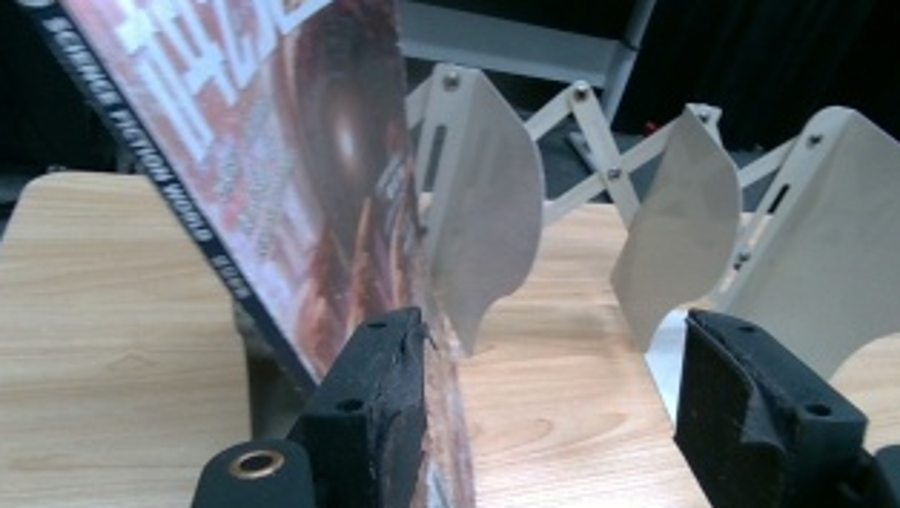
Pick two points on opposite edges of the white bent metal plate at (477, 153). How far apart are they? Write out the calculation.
Real span ~ 11.7 cm
Opposite edges: (469, 69), (493, 300)
Span in the image = sqrt((493 - 469)**2 + (300 - 69)**2) = 232 px
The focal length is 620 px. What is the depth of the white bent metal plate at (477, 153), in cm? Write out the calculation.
Distance = focal length * real span / span in the image = 620 * 11.7 / 232 = 31.3 cm
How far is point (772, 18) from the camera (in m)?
2.305
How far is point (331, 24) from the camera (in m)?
0.230
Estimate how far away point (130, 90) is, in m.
0.117
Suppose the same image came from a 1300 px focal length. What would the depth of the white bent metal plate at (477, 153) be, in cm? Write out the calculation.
Distance = focal length * real span / span in the image = 1300 * 11.7 / 232 = 65.6 cm
